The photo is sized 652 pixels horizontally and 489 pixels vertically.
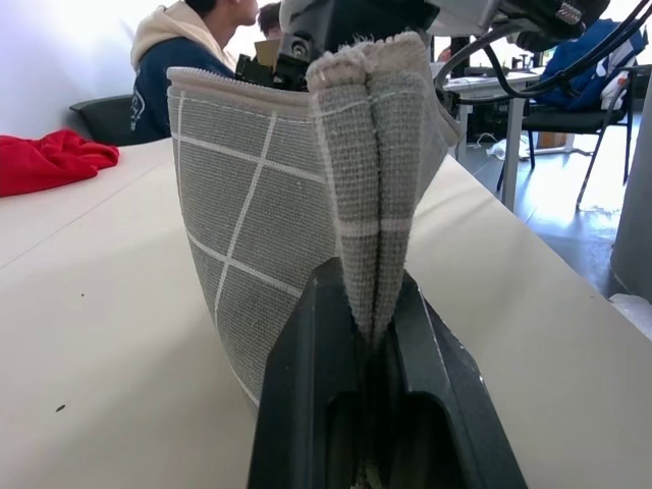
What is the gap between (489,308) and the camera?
8.61 inches

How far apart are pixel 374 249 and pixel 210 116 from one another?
0.09 meters

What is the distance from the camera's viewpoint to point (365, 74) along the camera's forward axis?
0.211 ft

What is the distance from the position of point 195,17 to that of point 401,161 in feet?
3.67

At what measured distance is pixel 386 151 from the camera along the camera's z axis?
6.3 centimetres

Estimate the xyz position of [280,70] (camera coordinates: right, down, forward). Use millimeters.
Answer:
(-17, -69, 157)

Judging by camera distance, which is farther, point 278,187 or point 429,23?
point 429,23

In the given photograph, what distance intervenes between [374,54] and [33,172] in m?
0.69

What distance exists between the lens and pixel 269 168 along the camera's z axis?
4.60 inches

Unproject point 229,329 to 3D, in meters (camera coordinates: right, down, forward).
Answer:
(-0.030, 0.026, 0.125)

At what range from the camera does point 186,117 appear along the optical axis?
0.443ft

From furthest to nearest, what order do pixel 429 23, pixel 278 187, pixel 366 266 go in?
pixel 429 23 > pixel 278 187 > pixel 366 266

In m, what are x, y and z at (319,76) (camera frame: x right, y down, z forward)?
(-0.001, -0.028, 0.065)

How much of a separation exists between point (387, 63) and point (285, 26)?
4.64 inches

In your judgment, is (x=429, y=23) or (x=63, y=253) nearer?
(x=429, y=23)

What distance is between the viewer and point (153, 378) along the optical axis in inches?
7.49

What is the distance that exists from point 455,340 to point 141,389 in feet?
0.56

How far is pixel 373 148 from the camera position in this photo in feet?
0.20

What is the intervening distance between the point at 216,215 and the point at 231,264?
1.7 cm

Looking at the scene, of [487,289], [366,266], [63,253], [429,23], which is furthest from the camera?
[63,253]

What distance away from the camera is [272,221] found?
0.377 feet

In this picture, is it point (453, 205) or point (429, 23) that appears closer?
point (429, 23)

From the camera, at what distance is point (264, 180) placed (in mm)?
117
